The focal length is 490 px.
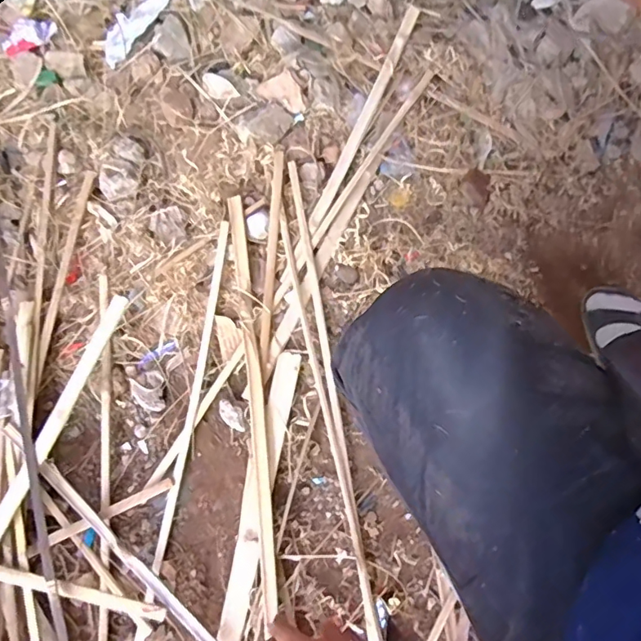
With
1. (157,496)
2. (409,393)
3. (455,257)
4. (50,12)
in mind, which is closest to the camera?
(409,393)

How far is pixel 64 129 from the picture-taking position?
0.94 meters

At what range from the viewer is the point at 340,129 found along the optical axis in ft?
2.96

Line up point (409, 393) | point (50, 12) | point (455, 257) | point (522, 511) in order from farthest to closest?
point (50, 12)
point (455, 257)
point (409, 393)
point (522, 511)

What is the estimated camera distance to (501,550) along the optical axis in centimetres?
35.4

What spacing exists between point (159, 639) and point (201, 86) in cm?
94.7

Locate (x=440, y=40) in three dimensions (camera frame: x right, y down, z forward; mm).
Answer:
(225, -523, 917)

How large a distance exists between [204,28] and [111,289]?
1.885 ft

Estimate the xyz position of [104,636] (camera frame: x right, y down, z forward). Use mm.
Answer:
(-308, 452, 690)

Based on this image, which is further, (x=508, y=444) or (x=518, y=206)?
(x=518, y=206)

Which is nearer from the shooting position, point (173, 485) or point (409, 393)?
point (409, 393)

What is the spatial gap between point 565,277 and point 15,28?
1.15 m

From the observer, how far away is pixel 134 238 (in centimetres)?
85.0

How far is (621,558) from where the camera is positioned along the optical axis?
1.015 feet

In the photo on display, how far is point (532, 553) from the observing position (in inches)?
13.57

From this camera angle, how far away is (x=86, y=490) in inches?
31.03

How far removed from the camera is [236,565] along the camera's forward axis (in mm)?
691

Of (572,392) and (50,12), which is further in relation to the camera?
(50,12)

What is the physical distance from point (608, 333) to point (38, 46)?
1170 mm

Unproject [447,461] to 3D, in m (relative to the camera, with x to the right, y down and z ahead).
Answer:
(0.100, 0.111, 0.377)

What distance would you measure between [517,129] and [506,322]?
632 mm

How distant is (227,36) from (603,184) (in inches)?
30.50

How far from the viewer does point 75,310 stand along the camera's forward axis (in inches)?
33.05
